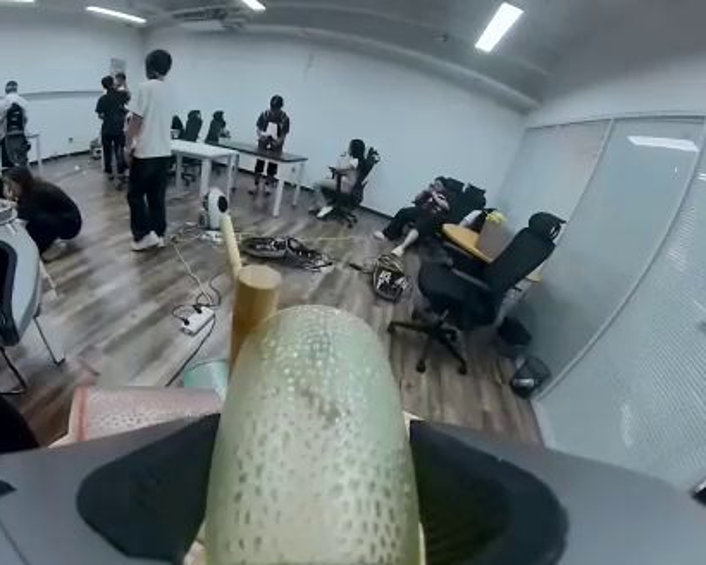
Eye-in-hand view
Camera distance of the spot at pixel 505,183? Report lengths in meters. 3.88 m
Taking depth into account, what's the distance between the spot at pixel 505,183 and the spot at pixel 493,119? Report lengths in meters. 1.04 m
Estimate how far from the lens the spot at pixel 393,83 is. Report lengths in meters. 3.65 m
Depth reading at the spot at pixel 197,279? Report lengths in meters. 1.74 m
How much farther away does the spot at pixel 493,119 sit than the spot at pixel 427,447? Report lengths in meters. 3.58 m
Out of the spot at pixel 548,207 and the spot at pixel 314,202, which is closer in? the spot at pixel 548,207
